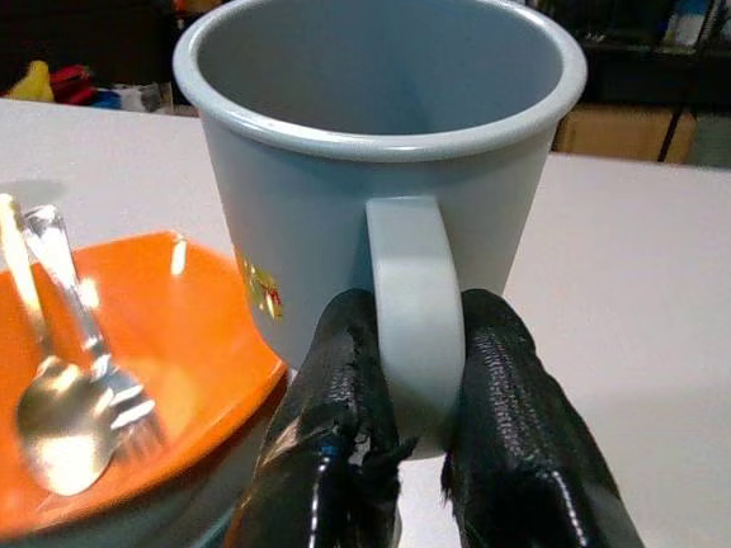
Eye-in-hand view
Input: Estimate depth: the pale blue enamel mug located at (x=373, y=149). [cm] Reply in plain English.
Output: Estimated at 8.0cm.
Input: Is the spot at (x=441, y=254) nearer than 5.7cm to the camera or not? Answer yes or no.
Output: No.
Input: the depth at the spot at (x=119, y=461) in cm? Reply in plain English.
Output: Around 23.2cm.
